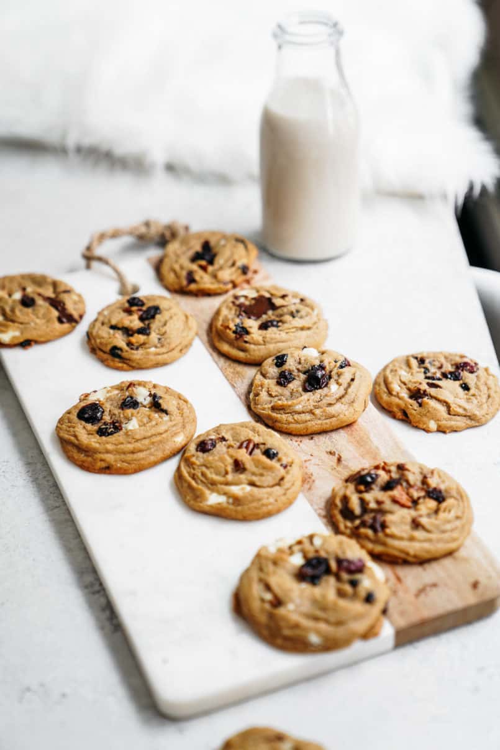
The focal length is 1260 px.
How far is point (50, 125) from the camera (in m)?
1.06
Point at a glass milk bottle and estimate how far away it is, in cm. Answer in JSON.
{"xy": [310, 144], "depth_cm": 84.6}
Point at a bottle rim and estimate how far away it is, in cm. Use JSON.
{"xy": [307, 29], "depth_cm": 83.3}
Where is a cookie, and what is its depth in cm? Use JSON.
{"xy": [312, 594], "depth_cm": 63.4}
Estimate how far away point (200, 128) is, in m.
1.03
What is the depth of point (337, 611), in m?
0.63
